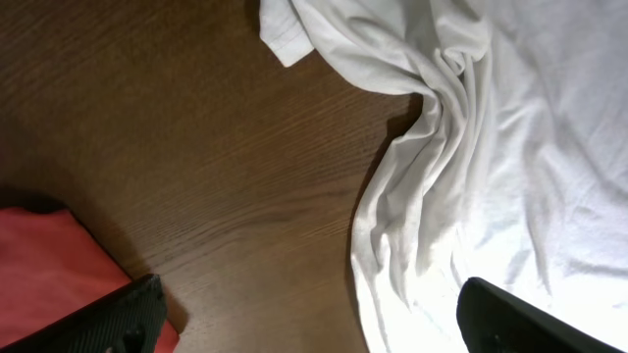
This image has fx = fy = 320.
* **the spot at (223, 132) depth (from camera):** 23.3 cm
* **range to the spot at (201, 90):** 22.2 cm
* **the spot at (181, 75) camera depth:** 21.8 cm
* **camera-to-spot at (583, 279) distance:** 27.3 cm
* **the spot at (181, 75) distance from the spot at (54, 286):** 22.0 cm
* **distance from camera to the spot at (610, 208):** 24.5 cm
